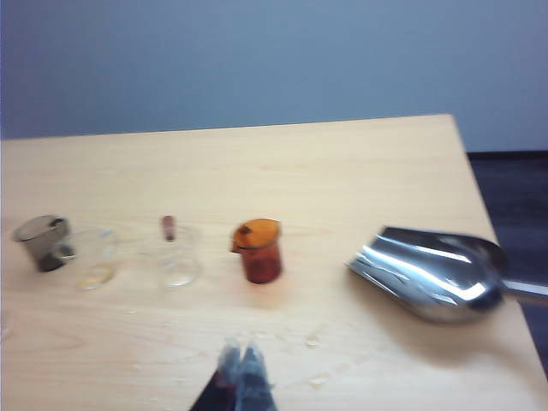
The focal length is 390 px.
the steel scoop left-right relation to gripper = right
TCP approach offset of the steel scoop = 25.0cm
